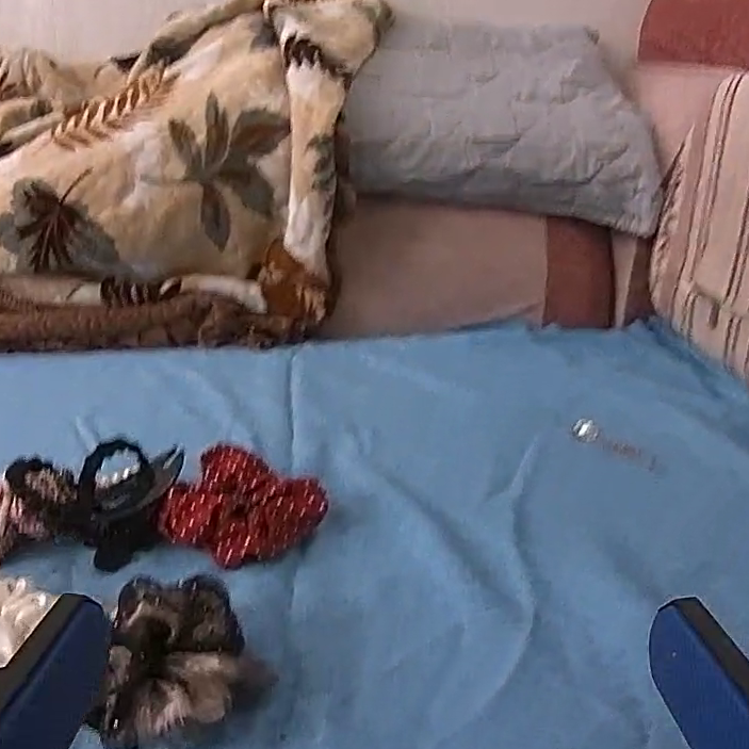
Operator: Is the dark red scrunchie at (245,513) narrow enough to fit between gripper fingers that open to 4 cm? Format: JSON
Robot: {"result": false}
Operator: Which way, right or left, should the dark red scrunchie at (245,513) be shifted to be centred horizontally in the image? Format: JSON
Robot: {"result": "right"}
